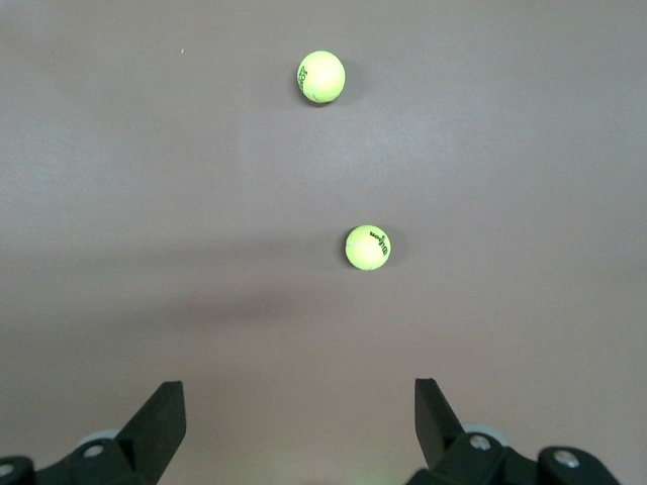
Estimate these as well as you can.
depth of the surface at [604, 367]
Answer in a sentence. The distance from the camera to the surface at [604, 367] is 67.1 cm.
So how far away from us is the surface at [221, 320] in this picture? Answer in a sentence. The range from the camera to the surface at [221, 320] is 64.3 cm.
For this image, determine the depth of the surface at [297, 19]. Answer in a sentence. The range from the camera to the surface at [297, 19] is 57.4 cm.
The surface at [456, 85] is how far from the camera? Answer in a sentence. From where the picture was taken, the surface at [456, 85] is about 59.2 cm away.
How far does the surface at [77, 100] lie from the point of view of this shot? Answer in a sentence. The estimated depth of the surface at [77, 100] from the camera is 58.1 cm.
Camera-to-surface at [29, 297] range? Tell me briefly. The depth of the surface at [29, 297] is 62.8 cm.
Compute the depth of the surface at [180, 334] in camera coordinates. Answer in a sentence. The camera is separated from the surface at [180, 334] by 64.5 cm.
